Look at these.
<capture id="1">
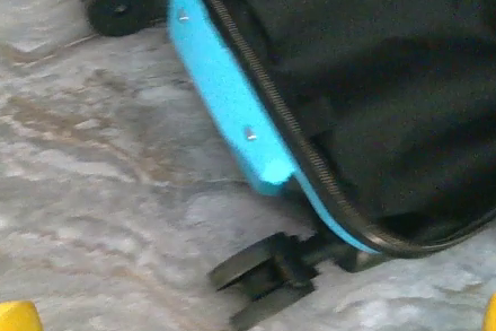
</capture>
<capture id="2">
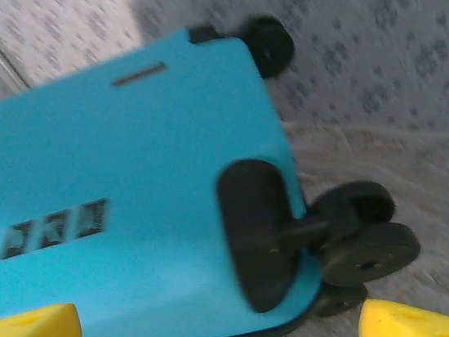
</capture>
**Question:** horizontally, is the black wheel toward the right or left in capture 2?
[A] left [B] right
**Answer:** B

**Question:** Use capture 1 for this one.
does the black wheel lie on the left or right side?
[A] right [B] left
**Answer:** B

